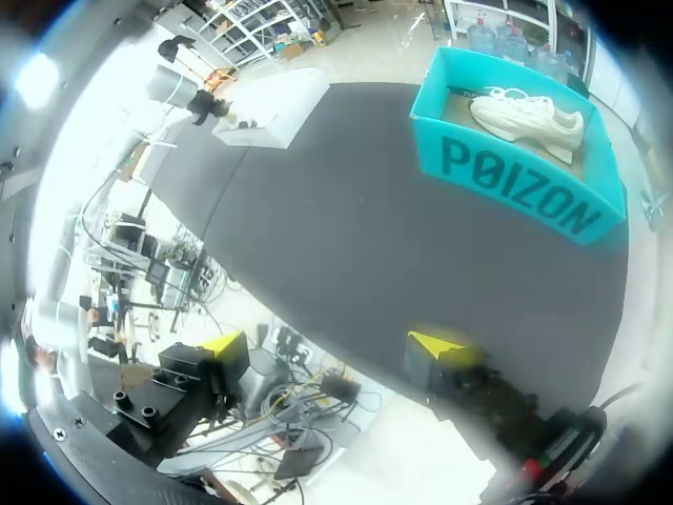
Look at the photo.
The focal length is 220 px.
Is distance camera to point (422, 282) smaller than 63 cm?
yes

